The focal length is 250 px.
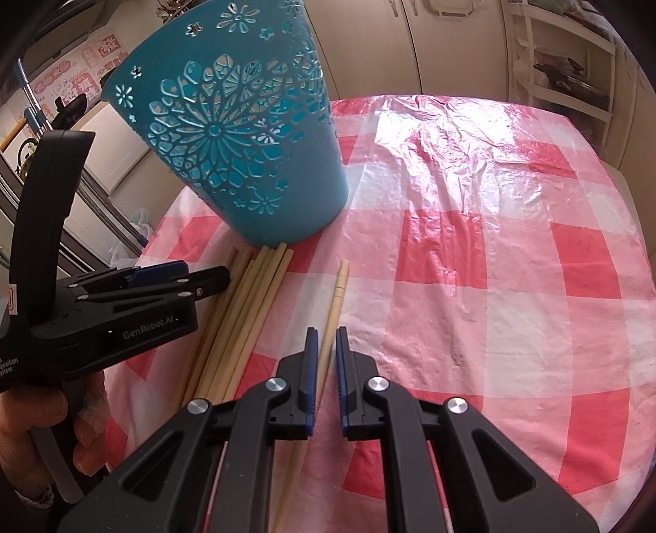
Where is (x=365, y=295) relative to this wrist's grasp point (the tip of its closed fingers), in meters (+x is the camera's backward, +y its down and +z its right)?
(-0.011, -0.025, 0.020)

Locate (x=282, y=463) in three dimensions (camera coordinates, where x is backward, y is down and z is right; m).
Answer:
(-0.101, 0.096, -0.023)

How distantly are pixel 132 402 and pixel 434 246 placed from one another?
258 millimetres

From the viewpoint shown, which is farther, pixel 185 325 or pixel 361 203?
pixel 361 203

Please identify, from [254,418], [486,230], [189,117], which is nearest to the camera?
[254,418]

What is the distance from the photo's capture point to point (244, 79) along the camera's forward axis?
0.262ft

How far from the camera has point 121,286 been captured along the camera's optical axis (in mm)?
139

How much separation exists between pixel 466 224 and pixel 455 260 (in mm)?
30

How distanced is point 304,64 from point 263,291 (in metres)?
0.14

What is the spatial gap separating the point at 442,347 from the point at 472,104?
0.950 feet

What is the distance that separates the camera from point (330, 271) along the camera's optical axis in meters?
0.16

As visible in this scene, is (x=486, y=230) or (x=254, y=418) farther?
(x=486, y=230)

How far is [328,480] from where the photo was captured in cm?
9.1

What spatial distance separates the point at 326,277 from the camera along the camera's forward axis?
0.15m

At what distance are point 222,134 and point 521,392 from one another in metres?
0.19

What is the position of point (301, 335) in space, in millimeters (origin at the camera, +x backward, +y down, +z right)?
(-138, 34, -14)

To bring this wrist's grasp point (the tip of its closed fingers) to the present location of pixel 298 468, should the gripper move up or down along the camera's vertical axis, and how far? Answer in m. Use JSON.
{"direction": "down", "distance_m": 0.060}

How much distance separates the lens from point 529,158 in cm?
15.1

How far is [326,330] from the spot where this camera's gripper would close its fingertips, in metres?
0.008

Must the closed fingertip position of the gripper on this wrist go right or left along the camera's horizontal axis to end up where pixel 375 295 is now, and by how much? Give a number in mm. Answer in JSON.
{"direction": "right", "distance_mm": 25}

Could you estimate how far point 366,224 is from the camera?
16.7 cm

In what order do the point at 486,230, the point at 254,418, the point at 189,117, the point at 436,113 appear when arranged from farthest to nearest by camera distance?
the point at 436,113 > the point at 486,230 > the point at 189,117 > the point at 254,418

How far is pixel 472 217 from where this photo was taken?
143 mm

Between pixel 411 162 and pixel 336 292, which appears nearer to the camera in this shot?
pixel 336 292

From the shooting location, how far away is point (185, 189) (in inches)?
11.26

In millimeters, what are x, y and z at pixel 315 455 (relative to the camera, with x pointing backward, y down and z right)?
(-100, 88, -6)

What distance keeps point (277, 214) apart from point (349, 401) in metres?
0.12
